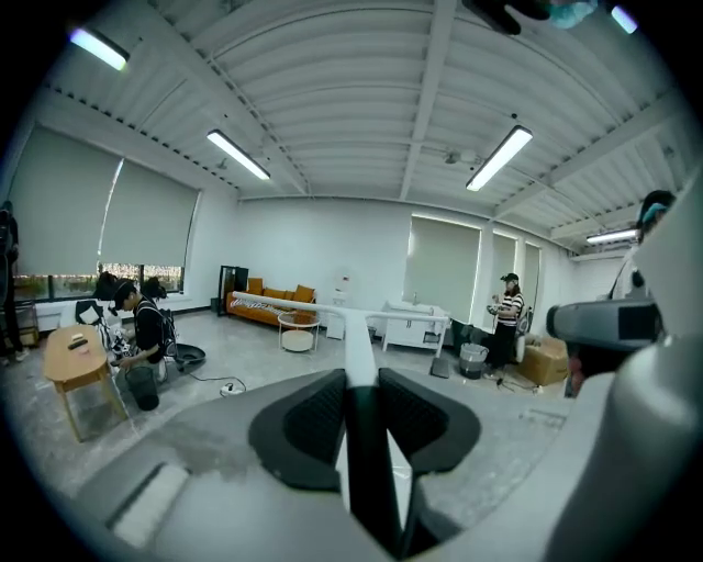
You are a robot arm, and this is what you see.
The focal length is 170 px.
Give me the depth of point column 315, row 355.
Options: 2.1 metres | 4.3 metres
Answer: 2.1 metres
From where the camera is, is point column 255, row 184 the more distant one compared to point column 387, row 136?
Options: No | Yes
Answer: Yes
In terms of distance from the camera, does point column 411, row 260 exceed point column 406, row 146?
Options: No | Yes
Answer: Yes
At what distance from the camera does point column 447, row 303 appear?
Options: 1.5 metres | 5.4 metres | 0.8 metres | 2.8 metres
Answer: 2.8 metres
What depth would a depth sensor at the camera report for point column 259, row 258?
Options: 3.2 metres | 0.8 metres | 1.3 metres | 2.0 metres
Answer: 3.2 metres
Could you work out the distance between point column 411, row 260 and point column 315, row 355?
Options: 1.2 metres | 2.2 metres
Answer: 2.2 metres
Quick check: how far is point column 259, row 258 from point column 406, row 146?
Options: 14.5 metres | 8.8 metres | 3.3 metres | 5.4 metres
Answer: 3.3 metres
